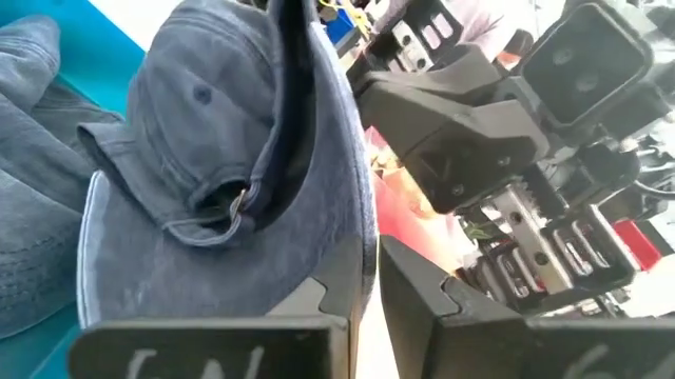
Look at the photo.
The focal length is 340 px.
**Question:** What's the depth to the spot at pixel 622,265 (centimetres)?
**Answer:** 13.3 cm

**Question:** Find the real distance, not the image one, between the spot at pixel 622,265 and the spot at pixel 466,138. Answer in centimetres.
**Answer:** 7.9 cm

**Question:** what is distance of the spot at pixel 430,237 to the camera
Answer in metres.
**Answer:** 0.546 m

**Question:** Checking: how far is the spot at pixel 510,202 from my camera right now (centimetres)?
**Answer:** 15.8 cm

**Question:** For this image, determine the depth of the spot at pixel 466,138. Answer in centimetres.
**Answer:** 14.2 cm

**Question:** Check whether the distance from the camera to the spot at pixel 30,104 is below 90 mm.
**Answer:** nope

